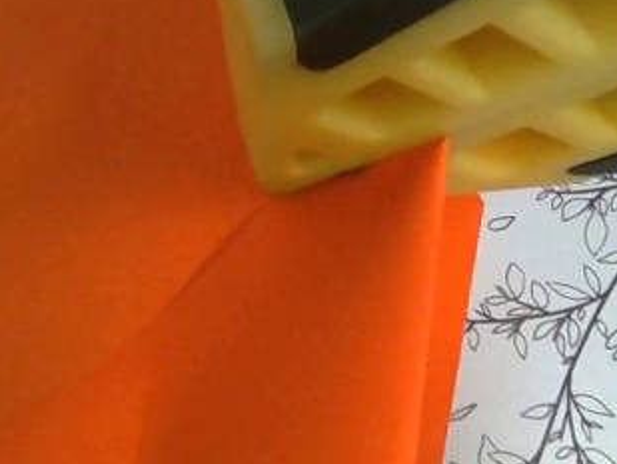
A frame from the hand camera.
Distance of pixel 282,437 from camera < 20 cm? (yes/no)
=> yes
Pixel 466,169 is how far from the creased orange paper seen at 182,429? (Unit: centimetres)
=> 5.5
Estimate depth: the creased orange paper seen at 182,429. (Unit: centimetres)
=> 11.3
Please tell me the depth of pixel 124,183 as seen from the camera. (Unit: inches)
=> 5.0
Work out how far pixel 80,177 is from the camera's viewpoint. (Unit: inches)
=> 5.1
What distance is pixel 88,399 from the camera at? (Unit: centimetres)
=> 11.7
